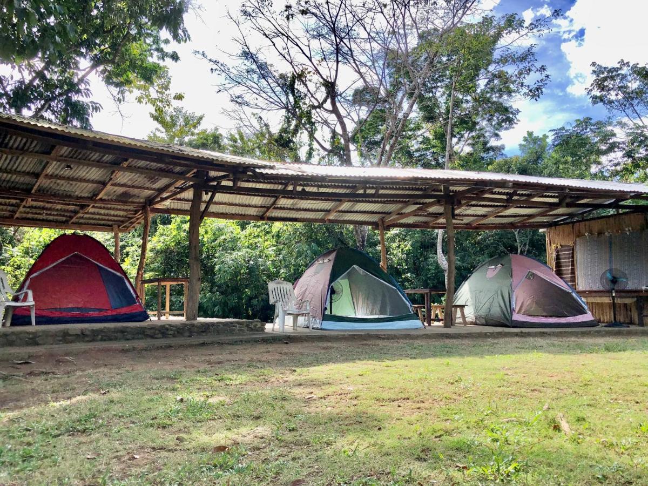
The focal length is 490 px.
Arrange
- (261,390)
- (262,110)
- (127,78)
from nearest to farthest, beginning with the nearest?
(261,390) → (127,78) → (262,110)

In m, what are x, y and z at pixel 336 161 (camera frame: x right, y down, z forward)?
(0.52, -3.31, 19.91)

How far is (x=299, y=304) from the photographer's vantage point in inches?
384

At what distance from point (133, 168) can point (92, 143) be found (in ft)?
3.13

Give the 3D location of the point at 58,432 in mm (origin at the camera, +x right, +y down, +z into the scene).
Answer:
(-1639, 1170, 3016)

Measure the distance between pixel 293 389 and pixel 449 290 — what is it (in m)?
6.18

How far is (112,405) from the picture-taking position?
3.64m

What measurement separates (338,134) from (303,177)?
1182cm

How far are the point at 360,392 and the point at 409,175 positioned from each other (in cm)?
532

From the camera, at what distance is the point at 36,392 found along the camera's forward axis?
13.6 ft

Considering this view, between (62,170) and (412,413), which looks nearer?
(412,413)

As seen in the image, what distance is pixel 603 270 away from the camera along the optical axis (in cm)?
1173

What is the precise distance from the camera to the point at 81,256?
28.2 ft

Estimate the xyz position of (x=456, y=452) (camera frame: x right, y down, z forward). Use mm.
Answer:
(716, 1134, 2652)

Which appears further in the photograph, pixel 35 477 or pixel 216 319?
pixel 216 319

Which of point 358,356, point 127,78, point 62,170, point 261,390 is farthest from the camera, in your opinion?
point 127,78

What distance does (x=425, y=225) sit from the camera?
41.9ft

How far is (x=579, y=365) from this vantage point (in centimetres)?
522

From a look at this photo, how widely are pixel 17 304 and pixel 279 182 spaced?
4.44 metres

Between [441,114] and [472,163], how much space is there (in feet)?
8.71

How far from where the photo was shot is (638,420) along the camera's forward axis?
3100mm

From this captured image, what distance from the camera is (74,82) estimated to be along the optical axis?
525 inches

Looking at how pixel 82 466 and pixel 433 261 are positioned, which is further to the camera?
pixel 433 261
